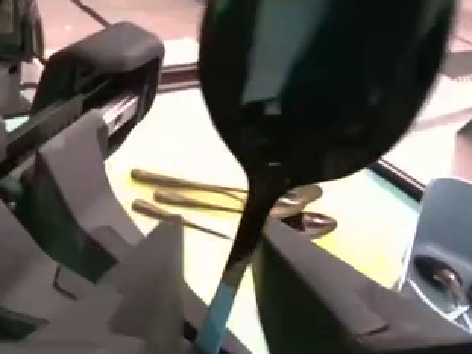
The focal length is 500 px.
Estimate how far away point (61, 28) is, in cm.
285.0
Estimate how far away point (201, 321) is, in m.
0.117
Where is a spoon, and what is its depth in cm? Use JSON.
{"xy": [324, 31], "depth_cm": 7.3}
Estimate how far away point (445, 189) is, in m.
0.455
